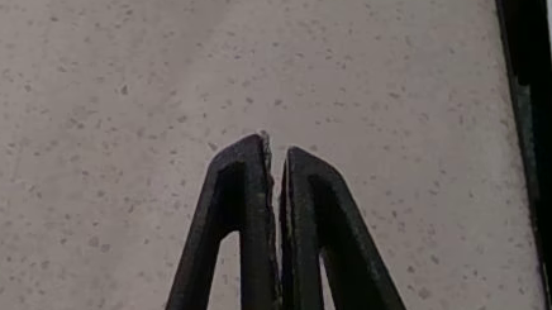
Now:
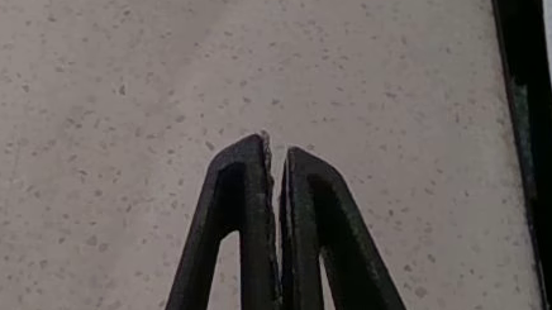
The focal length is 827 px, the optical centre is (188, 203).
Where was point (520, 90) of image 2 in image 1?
[524, 90]
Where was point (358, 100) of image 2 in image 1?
[362, 100]
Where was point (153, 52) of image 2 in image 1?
[156, 52]
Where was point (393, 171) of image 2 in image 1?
[396, 172]
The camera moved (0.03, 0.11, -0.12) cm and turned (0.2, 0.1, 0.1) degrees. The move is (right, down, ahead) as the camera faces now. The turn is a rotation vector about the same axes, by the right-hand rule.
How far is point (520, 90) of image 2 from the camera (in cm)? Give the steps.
Same point in image 1: (524, 90)
Lens distortion: small
Without the rotation = (524, 90) rotated by (-0.2, -0.1, -0.1) degrees = (522, 92)
Parallax in x = 522 - 520 = 2 px, too small to triangulate
Estimated depth ≈ 35.8 cm
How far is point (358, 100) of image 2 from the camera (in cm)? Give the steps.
Same point in image 1: (362, 100)
Lens distortion: small
Without the rotation = (362, 100) rotated by (-0.2, -0.1, -0.1) degrees = (360, 103)
Parallax in y = 103 - 100 = 3 px, too small to triangulate
Estimated depth ≈ 34.9 cm
